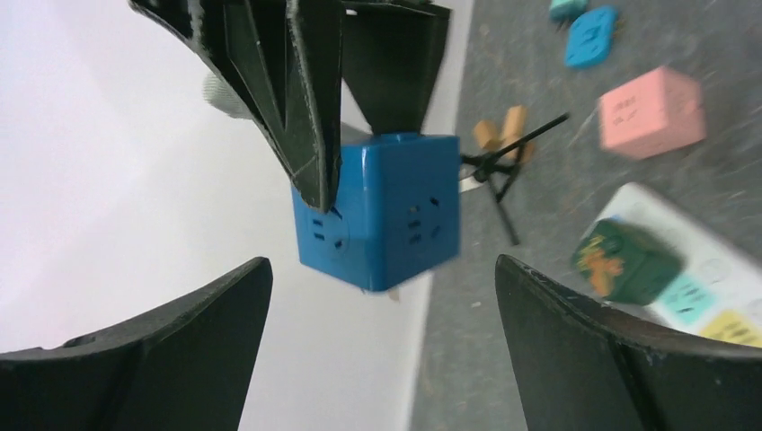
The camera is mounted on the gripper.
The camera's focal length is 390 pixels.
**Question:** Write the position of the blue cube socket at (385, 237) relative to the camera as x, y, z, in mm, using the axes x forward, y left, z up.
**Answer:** 148, 1, -8

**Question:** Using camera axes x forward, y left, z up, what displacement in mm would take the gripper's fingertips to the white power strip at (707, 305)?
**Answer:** 157, -258, -52

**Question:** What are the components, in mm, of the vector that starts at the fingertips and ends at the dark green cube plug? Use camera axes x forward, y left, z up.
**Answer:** 165, -196, -17

